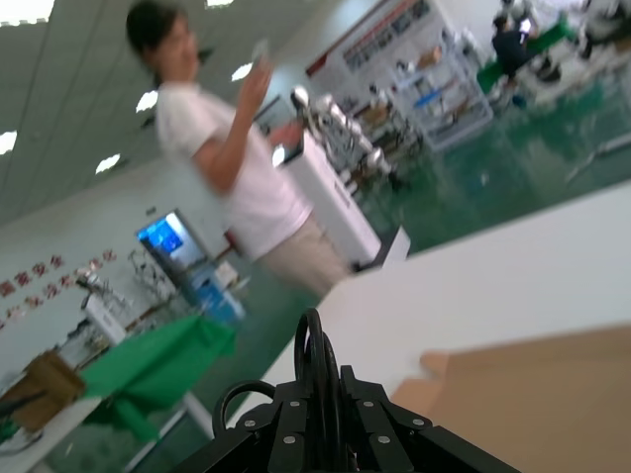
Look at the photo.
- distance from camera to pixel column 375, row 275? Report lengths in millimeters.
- Pixel column 375, row 275 lies at roughly 966 mm from the camera.
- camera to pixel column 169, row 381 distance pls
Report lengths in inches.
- The camera sees pixel column 169, row 381 at a depth of 71.9 in.
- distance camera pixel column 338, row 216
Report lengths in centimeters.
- The estimated depth of pixel column 338, row 216 from the camera is 243.3 cm.
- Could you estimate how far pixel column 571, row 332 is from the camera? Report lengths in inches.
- The depth of pixel column 571, row 332 is 17.3 in.
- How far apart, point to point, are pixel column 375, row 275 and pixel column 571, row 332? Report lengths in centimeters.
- In the real scene, pixel column 375, row 275 and pixel column 571, row 332 are separated by 54.7 cm, point to point.
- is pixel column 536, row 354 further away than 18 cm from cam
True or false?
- true
